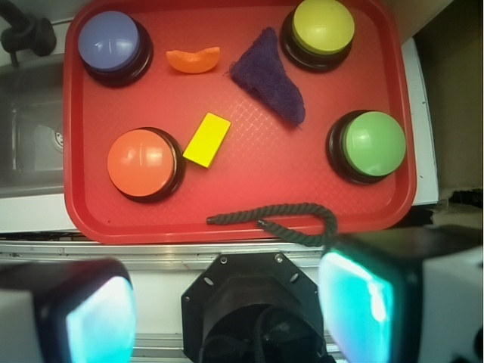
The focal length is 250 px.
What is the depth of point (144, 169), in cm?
25.7
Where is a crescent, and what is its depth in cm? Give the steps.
Location: (193, 59)
Endpoints: (168, 63), (218, 59)
Span in pixels = √((218 − 168)² + (63 − 59)²) = 50 px
Real span ≈ 5.7 cm
Depth = focal length × real span / span in pixels = 250 × 5.7 / 50 = 28.5 cm
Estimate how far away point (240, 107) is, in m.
0.29
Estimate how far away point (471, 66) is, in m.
0.26
